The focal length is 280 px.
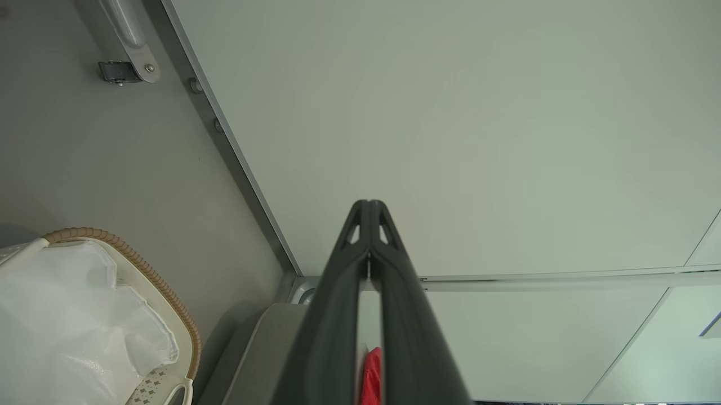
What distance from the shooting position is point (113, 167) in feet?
1.49

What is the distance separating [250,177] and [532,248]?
771 millimetres

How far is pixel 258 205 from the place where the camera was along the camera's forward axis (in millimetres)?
864

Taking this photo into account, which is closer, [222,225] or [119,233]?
[119,233]

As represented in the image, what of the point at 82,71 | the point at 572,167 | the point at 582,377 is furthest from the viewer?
the point at 582,377

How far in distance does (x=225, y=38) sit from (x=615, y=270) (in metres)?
1.10

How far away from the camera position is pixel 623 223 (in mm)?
616

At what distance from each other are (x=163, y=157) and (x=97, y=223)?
179mm

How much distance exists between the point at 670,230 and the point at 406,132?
2.125 feet

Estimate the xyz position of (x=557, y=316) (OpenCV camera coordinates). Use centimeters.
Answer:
(62.2, 40.1, 85.4)

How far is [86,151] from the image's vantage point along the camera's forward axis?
413 mm

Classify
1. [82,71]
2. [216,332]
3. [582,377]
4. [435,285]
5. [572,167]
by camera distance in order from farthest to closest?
[582,377] > [435,285] > [216,332] > [572,167] > [82,71]

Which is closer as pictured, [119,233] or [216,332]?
[119,233]

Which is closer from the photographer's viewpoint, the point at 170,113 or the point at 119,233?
the point at 119,233

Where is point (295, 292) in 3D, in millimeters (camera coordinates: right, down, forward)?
(-229, 342, 926)

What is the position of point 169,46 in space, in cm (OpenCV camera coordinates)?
(-42.3, -31.8, 57.6)

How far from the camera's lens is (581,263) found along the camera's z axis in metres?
0.72

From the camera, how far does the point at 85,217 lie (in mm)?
405

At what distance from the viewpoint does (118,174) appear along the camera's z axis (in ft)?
1.51

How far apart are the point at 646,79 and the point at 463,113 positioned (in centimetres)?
30.3

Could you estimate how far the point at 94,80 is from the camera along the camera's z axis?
0.43m

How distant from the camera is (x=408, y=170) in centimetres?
64.6

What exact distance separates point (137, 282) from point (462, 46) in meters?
0.63
